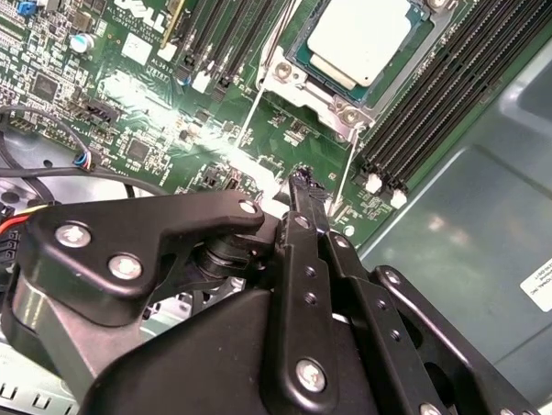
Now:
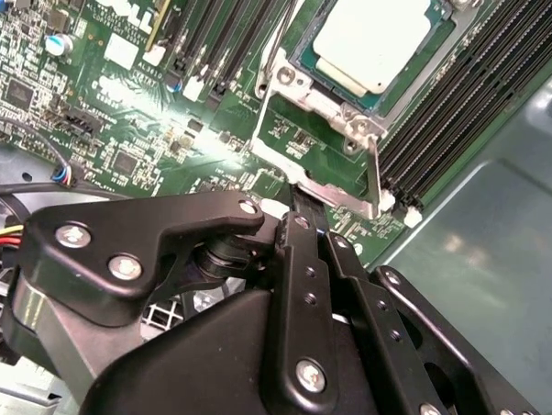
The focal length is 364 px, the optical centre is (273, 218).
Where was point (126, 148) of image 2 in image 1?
[139, 136]
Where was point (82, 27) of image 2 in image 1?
[103, 27]
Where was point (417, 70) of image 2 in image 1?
[400, 65]
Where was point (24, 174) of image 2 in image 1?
[45, 161]
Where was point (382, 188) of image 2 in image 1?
[370, 172]
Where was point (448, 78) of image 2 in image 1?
[428, 73]
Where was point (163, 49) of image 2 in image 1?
[175, 46]
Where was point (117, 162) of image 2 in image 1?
[131, 149]
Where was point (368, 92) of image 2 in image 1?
[357, 85]
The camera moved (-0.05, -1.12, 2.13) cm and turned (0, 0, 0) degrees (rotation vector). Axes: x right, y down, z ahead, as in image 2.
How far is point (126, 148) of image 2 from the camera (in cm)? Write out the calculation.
In image 1: (139, 136)
Lens distortion: small
Without the rotation = (139, 136) rotated by (0, 0, 0) degrees = (139, 136)
Disparity in x = 139 - 126 = 13 px
Pixels from centre = 139 - 273 = -134 px
Depth = (focal length * move right - pixels from centre * move ahead) / disparity = (364 * (-0.05) - (-134) * 2.13) / 13 = (-18.2 - (-285.42)) / 13 = 267.22 / 13 = 20.6 cm
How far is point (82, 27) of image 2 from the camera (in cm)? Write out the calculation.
In image 1: (103, 27)
Lens distortion: small
Without the rotation = (103, 27) rotated by (0, 0, 0) degrees = (103, 27)
Disparity in x = 103 - 82 = 21 px
Pixels from centre = 103 - 273 = -170 px
Depth = (focal length * move right - pixels from centre * move ahead) / disparity = (364 * (-0.05) - (-170) * 2.13) / 21 = (-18.2 - (-362.1)) / 21 = 343.9 / 21 = 16.4 cm
